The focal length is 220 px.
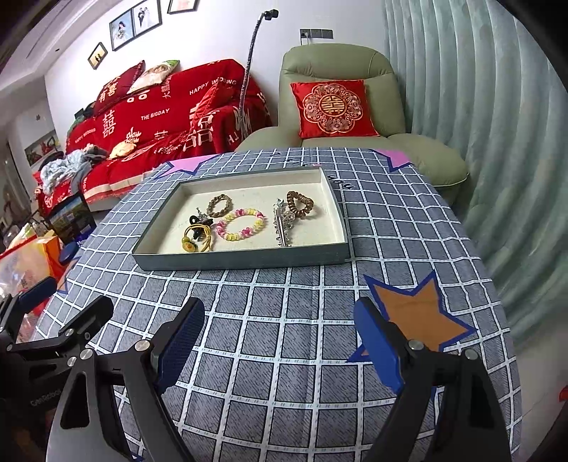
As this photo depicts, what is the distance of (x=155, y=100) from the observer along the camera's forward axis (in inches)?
51.27

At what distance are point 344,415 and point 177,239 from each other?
1.059 feet

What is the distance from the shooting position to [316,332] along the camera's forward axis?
0.656 feet

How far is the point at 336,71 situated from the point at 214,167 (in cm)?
105.0

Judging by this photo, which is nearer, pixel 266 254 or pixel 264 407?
pixel 264 407

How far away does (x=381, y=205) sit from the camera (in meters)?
0.342

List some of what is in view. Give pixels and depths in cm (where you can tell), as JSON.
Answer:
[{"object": "brown bead bracelet", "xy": [219, 205]}, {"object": "shallow grey-green tray", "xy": [241, 261], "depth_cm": 25.7}, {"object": "coiled brown hair tie", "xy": [300, 203]}, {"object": "black clip", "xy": [205, 221], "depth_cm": 32.2}, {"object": "silver hair clip", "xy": [282, 224], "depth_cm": 31.2}, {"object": "pink-and-yellow bead bracelet", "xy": [240, 225]}]

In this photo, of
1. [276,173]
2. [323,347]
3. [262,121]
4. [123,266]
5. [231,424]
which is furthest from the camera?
[262,121]

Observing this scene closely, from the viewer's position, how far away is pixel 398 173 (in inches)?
16.82

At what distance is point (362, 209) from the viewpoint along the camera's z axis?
0.335 m

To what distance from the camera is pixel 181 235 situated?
32.6 cm

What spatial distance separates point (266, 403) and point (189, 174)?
0.533 m

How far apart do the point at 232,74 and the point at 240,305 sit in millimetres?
1663

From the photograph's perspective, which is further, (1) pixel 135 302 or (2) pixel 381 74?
(2) pixel 381 74

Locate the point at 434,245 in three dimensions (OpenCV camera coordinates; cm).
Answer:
(23.2, 0.3, 26.5)

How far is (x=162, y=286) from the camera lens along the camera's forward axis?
25.7 cm

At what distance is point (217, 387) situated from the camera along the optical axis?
165mm

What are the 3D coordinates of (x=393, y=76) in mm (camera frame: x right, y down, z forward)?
(720, -1040, 920)
